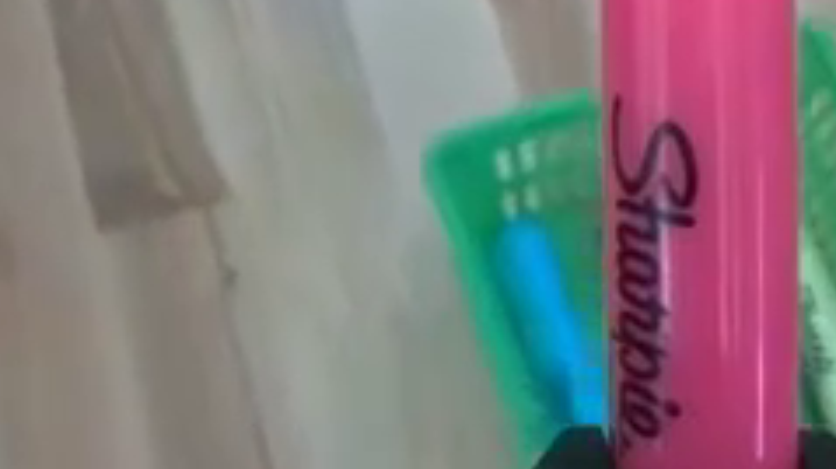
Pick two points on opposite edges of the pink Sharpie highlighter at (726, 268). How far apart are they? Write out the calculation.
Actual size ≈ 1.6 cm
Edge pixels: (606, 269), (795, 268)
Size in pixels = √((795 - 606)² + (269 - 268)²) = 189 px
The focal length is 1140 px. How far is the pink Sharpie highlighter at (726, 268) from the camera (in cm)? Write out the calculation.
Depth = focal length × actual size / size in pixels = 1140 × 1.6 / 189 = 9.7 cm
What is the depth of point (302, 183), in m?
0.340
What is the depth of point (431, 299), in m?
0.334
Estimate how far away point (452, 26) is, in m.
0.354
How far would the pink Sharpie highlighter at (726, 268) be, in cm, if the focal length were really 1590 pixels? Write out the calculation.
Depth = focal length × actual size / size in pixels = 1590 × 1.6 / 189 = 13.5 cm
